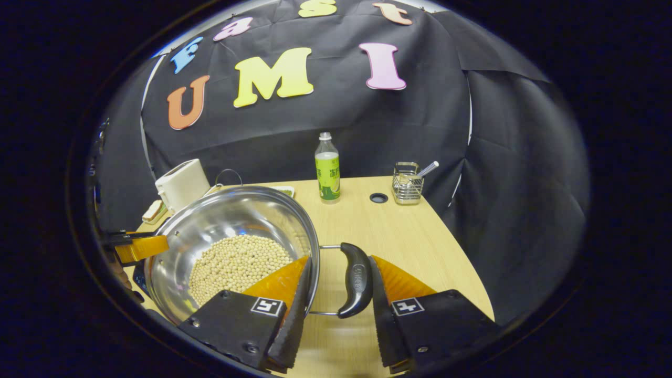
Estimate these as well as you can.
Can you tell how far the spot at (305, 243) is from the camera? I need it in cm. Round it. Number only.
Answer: 17
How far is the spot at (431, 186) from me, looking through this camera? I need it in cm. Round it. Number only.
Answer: 81
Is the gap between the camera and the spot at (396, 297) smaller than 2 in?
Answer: no
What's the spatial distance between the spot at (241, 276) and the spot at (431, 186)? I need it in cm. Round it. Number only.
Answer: 92
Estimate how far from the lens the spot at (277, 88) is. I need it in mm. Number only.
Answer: 550
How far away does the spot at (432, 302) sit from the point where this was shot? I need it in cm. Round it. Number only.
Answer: 6
